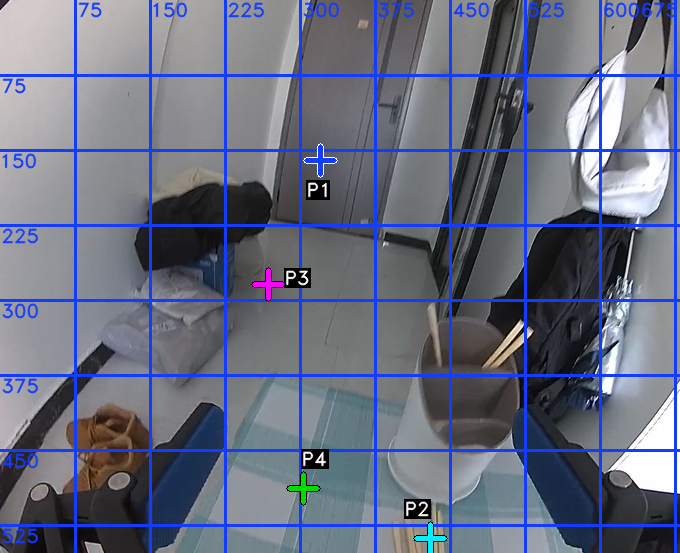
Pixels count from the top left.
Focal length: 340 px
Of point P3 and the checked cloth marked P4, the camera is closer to the checked cloth marked P4.
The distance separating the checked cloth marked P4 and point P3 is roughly 1.366 m.
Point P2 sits 0.256 m from the camera.
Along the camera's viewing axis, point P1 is 2.405 m out.
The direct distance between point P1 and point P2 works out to 2.436 m.
